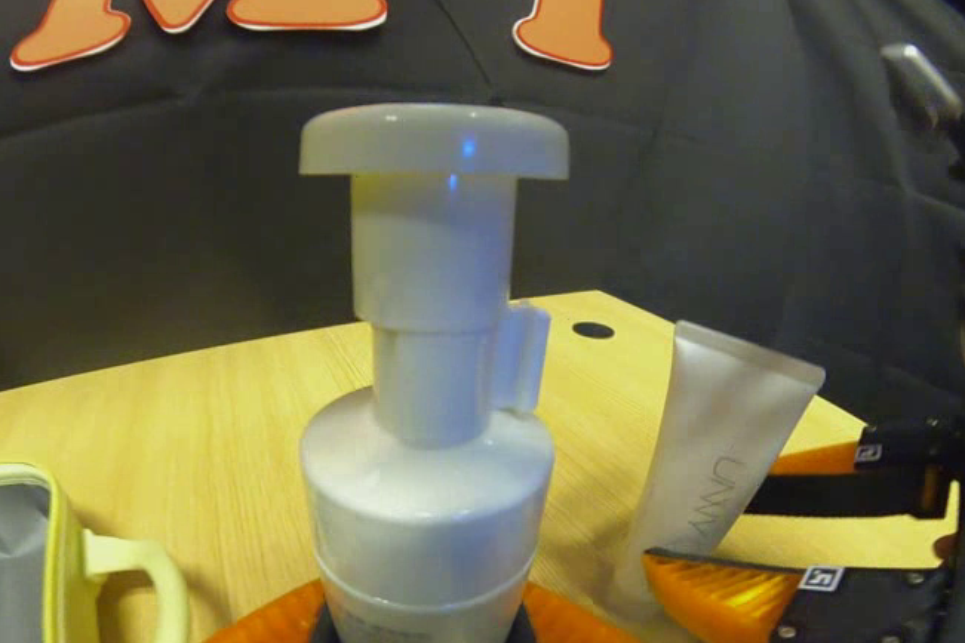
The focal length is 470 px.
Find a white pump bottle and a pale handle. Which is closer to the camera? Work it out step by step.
White pump bottle: pixel (430, 443), depth ≈ 7.9 cm
Pale handle: pixel (113, 554), depth ≈ 20.0 cm
Depths: 7.9 < 20.0
Closer to the camera: white pump bottle
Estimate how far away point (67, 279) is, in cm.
38.2
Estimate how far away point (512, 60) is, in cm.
42.8
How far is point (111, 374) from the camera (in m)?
0.464
